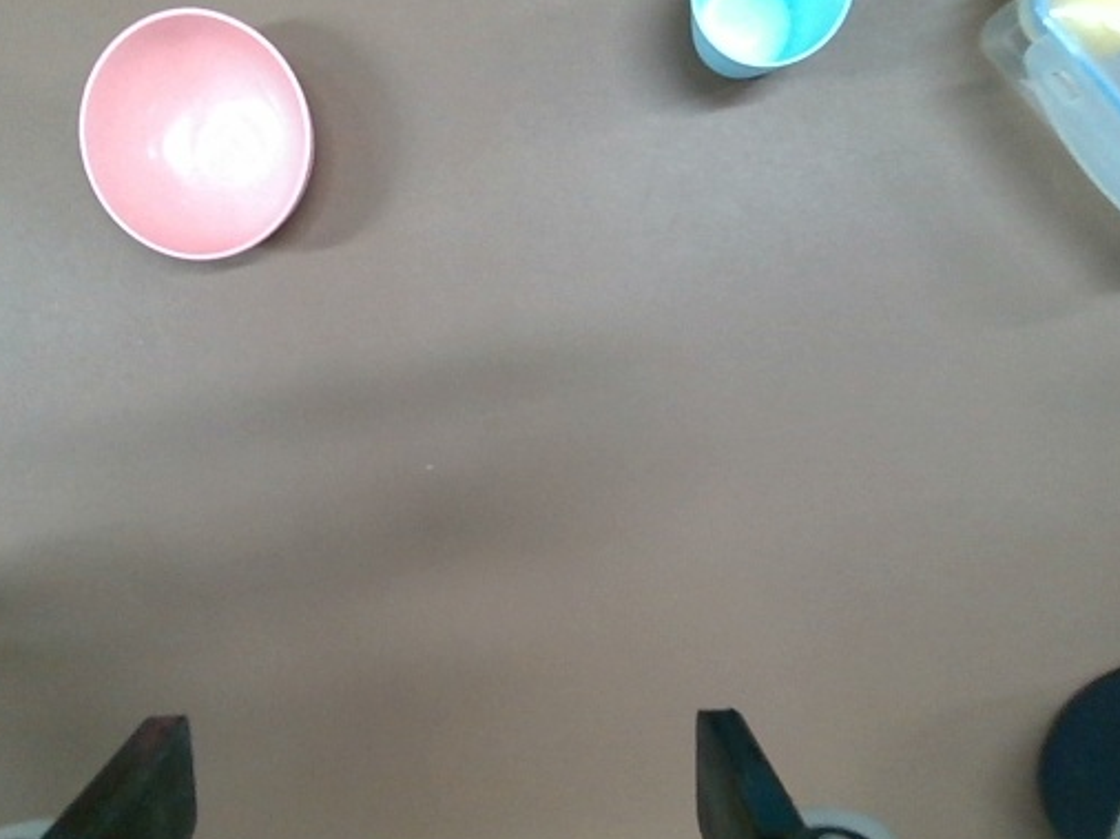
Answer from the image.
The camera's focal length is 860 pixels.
Prompt: Please work out how wide the pink bowl at (193, 125) is.
Response: About 13.6cm across.

Prompt: Please report the distance between the lens and the pink bowl at (193, 125).
Response: Somewhere near 51.4cm.

